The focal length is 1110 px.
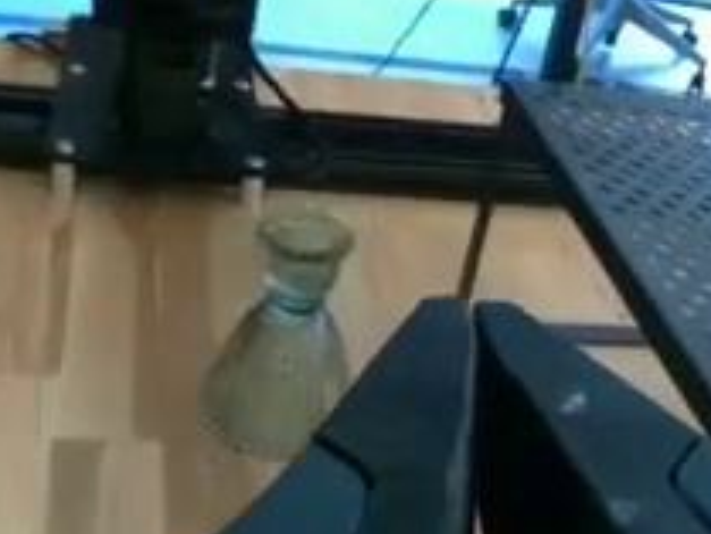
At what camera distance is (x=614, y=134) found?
476 millimetres

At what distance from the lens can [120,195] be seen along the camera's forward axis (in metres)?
0.62

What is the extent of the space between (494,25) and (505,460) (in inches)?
138.93

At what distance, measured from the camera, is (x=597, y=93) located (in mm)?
510

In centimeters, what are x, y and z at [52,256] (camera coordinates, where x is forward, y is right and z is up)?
(56.5, -15.3, 0.6)

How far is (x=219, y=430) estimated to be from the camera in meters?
0.48

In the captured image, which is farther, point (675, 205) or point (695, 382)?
point (675, 205)

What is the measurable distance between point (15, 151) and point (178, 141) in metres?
0.09

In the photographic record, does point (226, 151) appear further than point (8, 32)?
No

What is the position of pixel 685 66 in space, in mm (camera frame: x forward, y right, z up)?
(3387, 1031, 628)

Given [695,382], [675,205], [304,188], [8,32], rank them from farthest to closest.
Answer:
1. [8,32]
2. [304,188]
3. [675,205]
4. [695,382]

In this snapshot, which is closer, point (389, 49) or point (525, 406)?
point (525, 406)

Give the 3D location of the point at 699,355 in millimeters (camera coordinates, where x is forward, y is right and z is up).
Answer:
(341, 106, -27)

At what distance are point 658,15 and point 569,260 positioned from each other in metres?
2.92

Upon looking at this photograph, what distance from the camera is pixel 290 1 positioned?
3389 mm

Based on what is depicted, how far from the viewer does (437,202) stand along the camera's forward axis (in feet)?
2.23

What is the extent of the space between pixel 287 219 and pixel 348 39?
285.6cm

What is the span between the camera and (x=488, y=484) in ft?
0.30

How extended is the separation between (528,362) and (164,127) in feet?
1.87

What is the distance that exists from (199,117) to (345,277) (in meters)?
0.14

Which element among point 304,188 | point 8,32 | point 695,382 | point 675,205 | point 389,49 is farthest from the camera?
point 389,49

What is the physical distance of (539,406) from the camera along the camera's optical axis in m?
0.08

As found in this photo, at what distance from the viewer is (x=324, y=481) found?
7.0 cm
